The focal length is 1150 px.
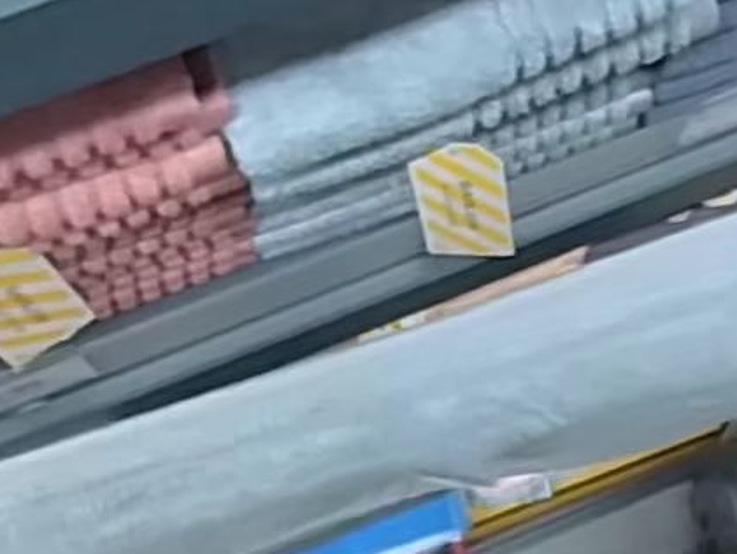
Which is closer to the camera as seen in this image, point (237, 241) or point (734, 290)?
point (734, 290)

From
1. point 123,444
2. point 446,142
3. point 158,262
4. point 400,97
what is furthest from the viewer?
point 158,262

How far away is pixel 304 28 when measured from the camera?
15.36 inches

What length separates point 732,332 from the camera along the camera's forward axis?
344 millimetres

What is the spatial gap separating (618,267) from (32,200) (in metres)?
0.194

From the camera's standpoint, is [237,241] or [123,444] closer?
[123,444]

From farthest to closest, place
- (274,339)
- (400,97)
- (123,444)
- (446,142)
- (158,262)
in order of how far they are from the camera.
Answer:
(274,339) → (158,262) → (446,142) → (400,97) → (123,444)

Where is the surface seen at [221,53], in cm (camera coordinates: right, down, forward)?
(-4.8, -7.3, 38.5)

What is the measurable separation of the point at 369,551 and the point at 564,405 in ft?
3.121

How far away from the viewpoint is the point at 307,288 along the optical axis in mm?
547

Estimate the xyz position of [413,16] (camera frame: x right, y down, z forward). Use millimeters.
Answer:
(15, -89, 399)

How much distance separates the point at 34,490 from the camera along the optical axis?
1.082 feet

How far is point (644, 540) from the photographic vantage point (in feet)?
4.856

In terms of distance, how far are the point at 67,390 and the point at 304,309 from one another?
115 mm

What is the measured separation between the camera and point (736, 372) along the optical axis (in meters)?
0.350

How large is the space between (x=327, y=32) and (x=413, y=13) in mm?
31

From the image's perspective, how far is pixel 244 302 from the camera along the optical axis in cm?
54.0

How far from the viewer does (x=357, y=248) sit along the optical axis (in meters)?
0.546

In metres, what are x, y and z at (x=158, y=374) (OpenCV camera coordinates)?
(-0.099, 0.046, 0.544)

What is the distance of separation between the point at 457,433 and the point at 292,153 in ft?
0.376

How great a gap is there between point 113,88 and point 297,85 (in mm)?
61

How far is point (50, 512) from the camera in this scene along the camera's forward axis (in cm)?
33.4

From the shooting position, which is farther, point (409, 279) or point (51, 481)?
point (409, 279)
